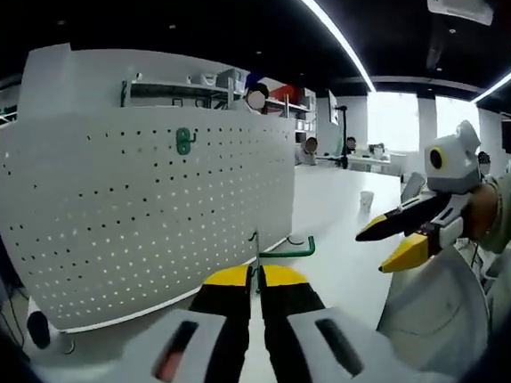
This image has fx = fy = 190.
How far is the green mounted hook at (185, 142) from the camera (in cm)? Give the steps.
Actual size ≈ 4.4 cm
Opposite edges: (185, 127), (185, 154)
Size in the image = 154 - 127 = 27 px
Depth = focal length × actual size / size in the image = 190 × 4.4 / 27 = 31.0 cm
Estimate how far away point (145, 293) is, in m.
0.258
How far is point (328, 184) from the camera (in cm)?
125.1
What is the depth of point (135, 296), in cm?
24.3
